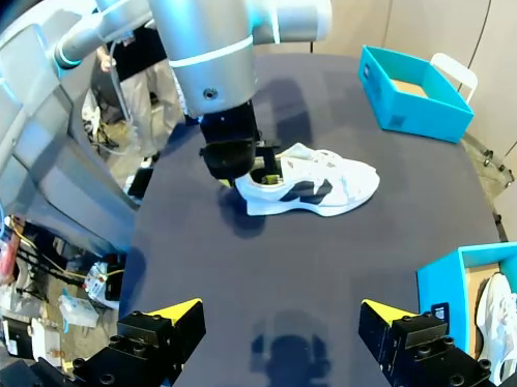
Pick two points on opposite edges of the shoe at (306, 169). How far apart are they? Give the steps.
Actual span ≈ 12.1 cm
Edge pixels: (306, 209), (307, 147)
Span in pixels = √((307 − 306)² + (209 − 147)²) = 62 px
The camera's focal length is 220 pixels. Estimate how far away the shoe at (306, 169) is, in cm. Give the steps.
Distance from the camera = focal length × actual span / span in pixels = 220 × 12.1 / 62 = 42.9 cm
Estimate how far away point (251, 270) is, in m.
0.402
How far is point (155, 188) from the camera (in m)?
0.497
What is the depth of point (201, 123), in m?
0.255
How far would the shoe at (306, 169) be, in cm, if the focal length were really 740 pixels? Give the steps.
Distance from the camera = focal length × actual span / span in pixels = 740 × 12.1 / 62 = 144.4 cm
